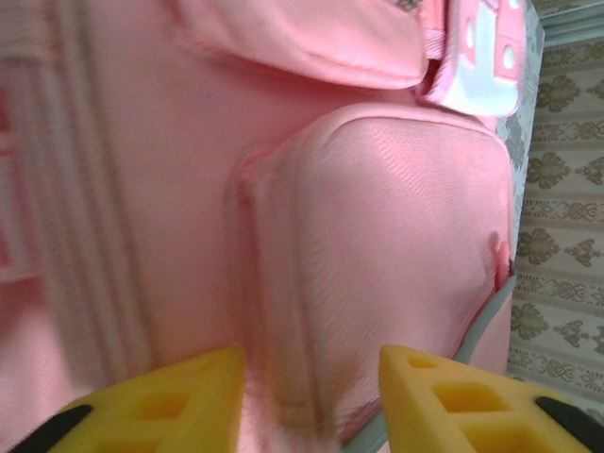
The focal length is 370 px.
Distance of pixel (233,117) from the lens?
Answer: It's about 9.7 centimetres away.
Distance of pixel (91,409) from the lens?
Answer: It's about 6.3 centimetres away.
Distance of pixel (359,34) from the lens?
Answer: It's about 11.0 centimetres away.
